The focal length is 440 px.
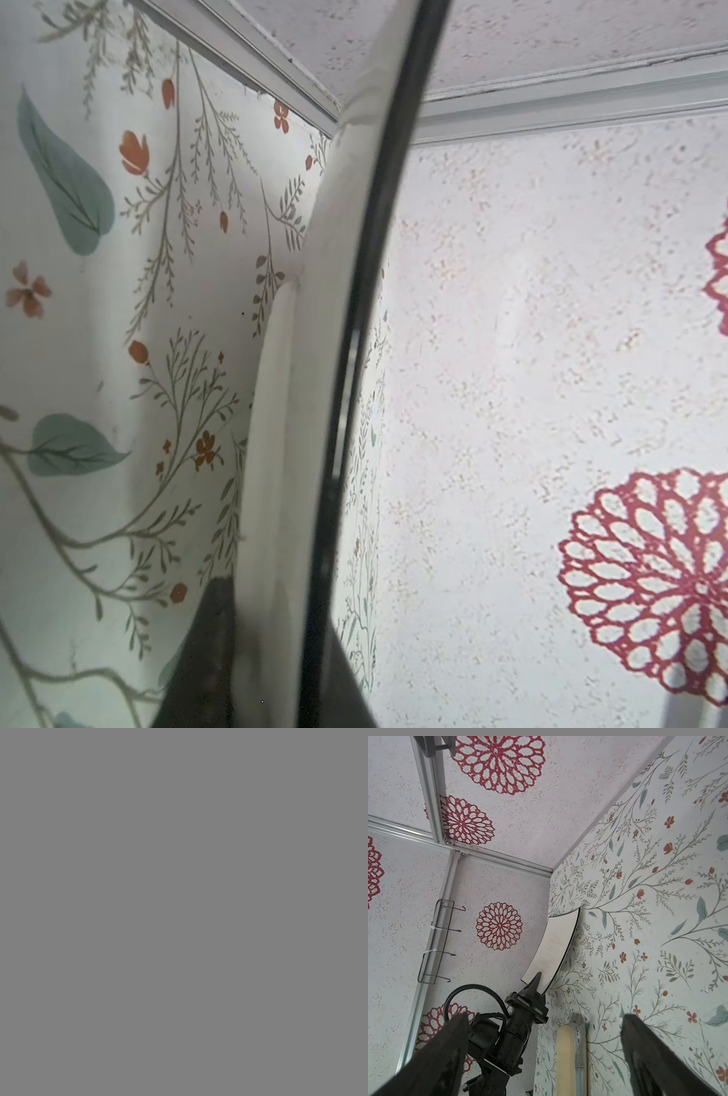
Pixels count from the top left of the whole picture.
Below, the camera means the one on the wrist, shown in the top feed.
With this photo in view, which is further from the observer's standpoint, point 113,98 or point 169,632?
point 169,632

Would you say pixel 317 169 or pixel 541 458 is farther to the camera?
pixel 541 458

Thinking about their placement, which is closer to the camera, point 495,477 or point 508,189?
point 508,189

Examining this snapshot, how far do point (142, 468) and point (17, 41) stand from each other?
105 millimetres

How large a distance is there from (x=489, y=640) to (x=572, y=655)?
2.96 inches

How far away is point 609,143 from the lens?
1.374 ft

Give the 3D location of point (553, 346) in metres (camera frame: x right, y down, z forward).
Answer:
(0.167, -0.016, 0.460)

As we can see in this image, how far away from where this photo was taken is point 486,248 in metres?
0.455

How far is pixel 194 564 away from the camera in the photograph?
0.156m

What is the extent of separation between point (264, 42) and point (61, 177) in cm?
22.1

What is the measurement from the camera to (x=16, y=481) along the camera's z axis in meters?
0.084

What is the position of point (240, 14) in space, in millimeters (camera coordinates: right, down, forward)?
(-68, -181, 229)

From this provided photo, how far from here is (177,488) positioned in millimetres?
142

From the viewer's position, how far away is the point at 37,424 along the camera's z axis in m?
0.088

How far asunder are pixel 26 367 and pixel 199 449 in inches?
2.95

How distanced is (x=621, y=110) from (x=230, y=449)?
1.298ft

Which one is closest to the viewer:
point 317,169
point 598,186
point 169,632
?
point 169,632

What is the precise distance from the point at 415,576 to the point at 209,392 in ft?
1.510

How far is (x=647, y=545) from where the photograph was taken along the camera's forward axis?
0.476m

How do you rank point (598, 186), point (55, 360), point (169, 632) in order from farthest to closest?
point (598, 186) → point (169, 632) → point (55, 360)

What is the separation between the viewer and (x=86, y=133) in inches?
3.72

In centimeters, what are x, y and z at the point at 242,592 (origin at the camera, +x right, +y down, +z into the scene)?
(-2.1, 3.7, 7.4)

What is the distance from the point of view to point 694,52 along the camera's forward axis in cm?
37.0
